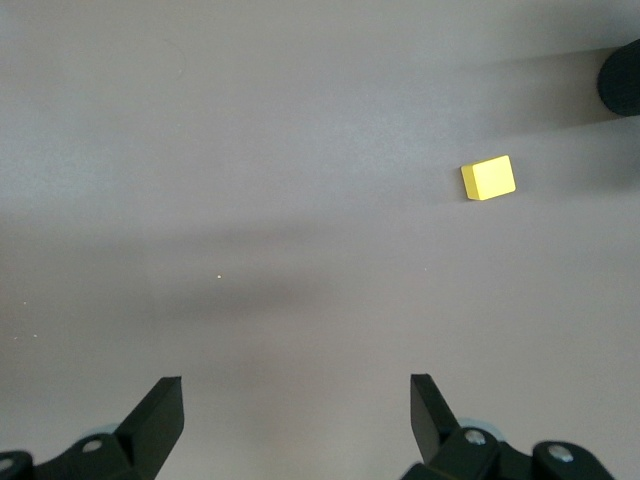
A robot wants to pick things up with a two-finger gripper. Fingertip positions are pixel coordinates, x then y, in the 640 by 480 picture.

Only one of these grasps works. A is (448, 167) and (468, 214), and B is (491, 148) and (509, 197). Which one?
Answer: B

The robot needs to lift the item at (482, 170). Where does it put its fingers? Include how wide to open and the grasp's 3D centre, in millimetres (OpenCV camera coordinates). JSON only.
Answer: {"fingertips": [[470, 150], [491, 207]], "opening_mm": 85, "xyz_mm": [223, -88, 543]}

